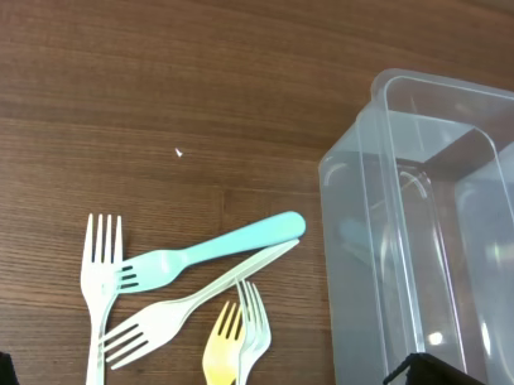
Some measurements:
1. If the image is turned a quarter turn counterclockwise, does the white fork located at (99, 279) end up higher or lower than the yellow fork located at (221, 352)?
lower
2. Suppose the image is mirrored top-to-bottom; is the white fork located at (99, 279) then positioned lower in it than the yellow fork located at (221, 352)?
yes
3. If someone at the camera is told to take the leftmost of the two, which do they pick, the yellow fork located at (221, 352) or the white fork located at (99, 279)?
the white fork
